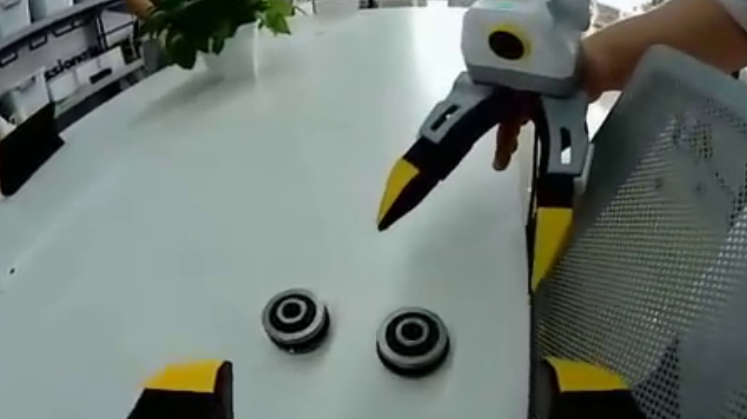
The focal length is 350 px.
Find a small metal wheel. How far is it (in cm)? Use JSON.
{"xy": [411, 339], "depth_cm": 19.5}
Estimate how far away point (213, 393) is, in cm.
8.0
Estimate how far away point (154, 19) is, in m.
0.545
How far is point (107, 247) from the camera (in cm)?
28.7
